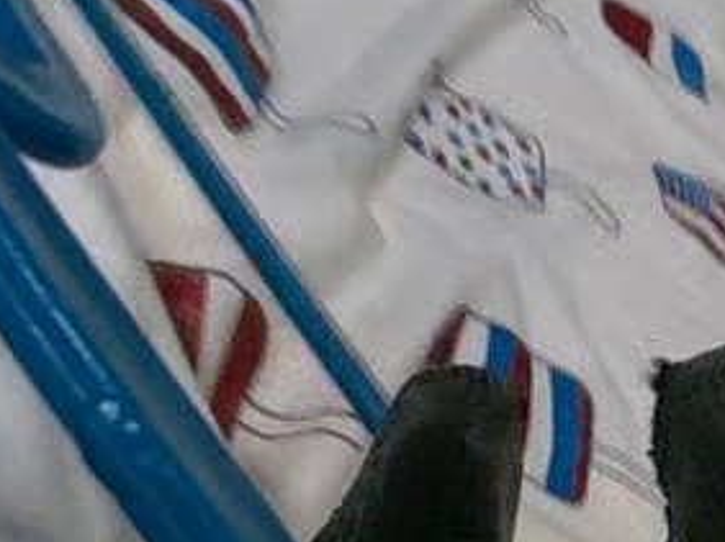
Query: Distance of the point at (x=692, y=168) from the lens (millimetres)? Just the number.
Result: 344
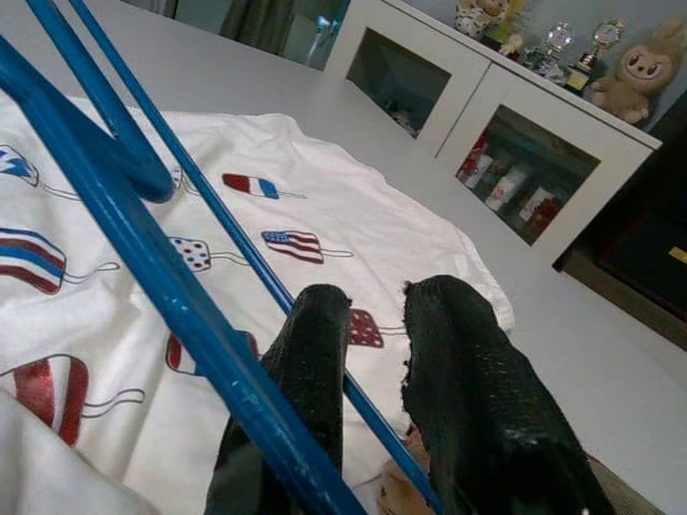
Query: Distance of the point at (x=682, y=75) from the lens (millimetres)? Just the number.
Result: 1103
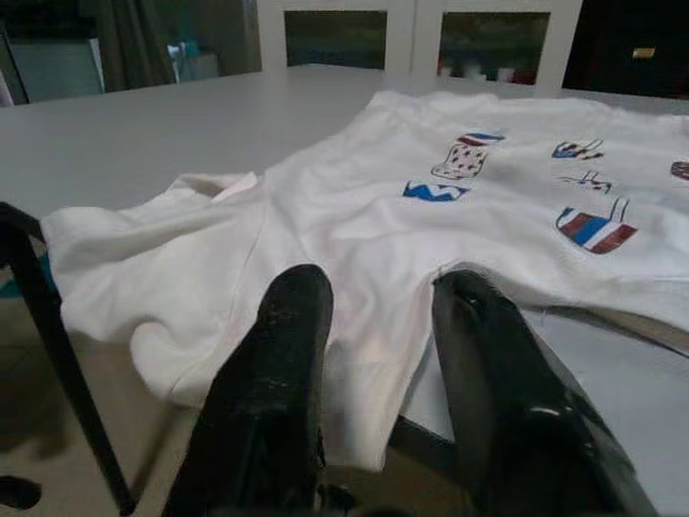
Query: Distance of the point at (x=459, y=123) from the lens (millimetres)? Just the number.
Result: 449
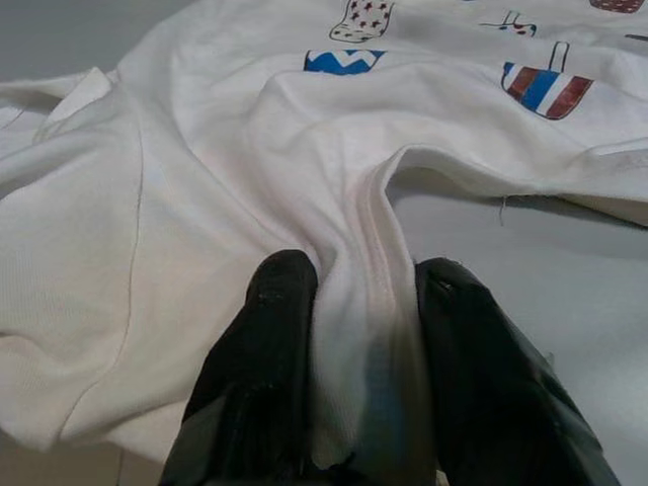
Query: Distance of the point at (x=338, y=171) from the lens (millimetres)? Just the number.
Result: 121
